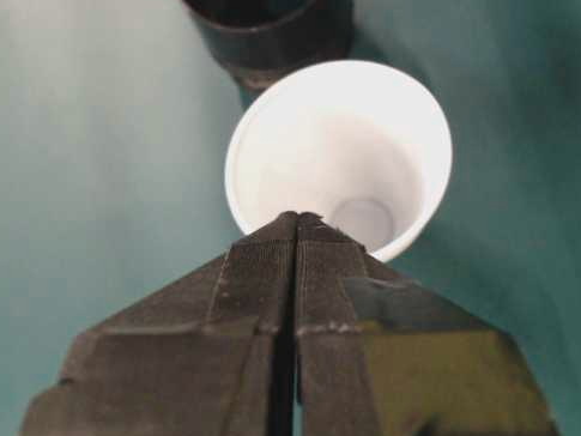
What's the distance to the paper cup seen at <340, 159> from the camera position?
311 mm
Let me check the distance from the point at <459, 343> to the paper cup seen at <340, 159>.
248 mm
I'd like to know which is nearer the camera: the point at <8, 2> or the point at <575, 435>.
the point at <575, 435>
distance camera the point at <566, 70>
334 mm
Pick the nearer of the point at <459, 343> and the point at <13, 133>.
the point at <459, 343>
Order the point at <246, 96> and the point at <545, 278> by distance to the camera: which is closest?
the point at <545, 278>
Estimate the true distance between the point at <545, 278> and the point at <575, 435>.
64 mm
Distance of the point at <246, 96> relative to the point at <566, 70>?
149 mm
